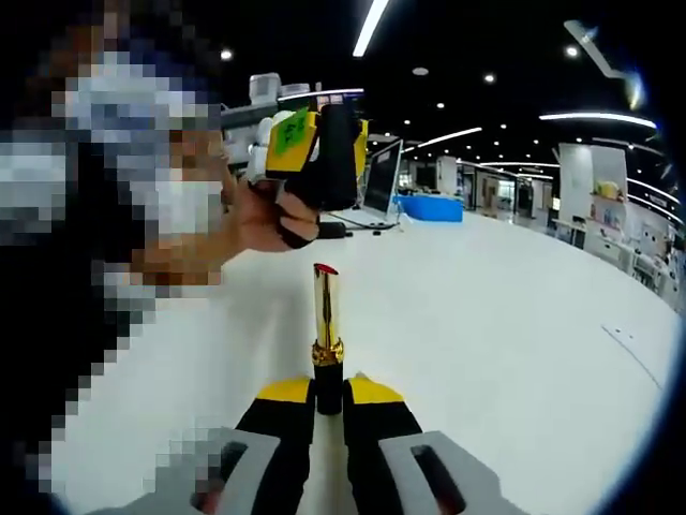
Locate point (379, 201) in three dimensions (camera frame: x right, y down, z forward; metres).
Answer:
(0.149, -0.225, 0.697)

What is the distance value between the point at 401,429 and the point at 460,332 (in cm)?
15.5

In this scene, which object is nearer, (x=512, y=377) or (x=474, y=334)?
(x=512, y=377)

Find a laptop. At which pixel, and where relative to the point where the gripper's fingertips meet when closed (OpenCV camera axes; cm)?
(375, 192), offset (13.8, -33.4, 63.7)

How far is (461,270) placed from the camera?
1.057ft

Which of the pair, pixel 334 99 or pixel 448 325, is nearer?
pixel 448 325

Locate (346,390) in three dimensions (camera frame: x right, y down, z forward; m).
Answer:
(0.006, 0.058, 0.099)

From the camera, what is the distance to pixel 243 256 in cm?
42.1

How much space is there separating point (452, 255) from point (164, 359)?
1.540ft

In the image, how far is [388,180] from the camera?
636 millimetres

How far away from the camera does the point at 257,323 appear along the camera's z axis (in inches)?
8.20

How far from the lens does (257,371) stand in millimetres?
149

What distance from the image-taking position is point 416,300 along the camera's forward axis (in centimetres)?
24.2

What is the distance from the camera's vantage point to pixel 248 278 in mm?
316

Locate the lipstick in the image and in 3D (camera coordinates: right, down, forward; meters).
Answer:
[325,322], at (-0.004, 0.023, 0.098)

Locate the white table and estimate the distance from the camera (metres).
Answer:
(505, 322), 0.184 metres

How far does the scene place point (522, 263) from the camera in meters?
0.352

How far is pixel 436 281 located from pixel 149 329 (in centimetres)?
36.4

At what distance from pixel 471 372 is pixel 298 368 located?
0.130 m

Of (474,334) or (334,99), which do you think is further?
(334,99)
